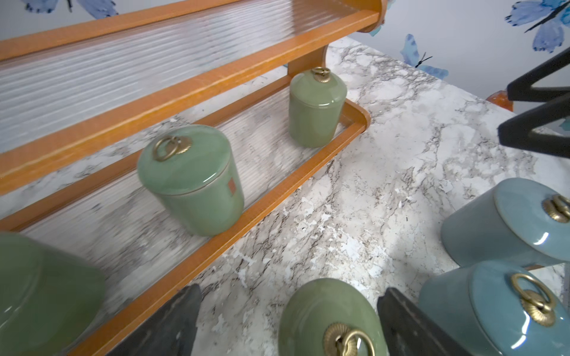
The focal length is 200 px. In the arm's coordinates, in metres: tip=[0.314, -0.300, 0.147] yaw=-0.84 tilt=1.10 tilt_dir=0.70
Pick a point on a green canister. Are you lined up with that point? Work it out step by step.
Green canister: pixel (323, 311)
Spot straight below the gripper: (282, 309)
Offset right in the image ≈ 0.028 m
Offset up in the image ≈ -0.003 m
Image right, in the arm's axes = (cos(yaw), sin(yaw)) = (cos(-0.84), sin(-0.84)) = (0.667, -0.745)
Image up, in the arm's axes = (-sin(yaw), cos(yaw)) = (0.745, 0.667)
Move = offset right × image right + offset up × image up = 0.028 × (0.667, -0.745) + (-0.003) × (0.745, 0.667) = (0.016, -0.023) m
Goal = tip + move = (0.314, -0.300) + (0.016, -0.023) = (0.330, -0.323) m
Distance to move = √(0.016² + (-0.023)²) = 0.028 m
Lined up (within 0.02 m)? 0.028 ≥ 0.02, so no
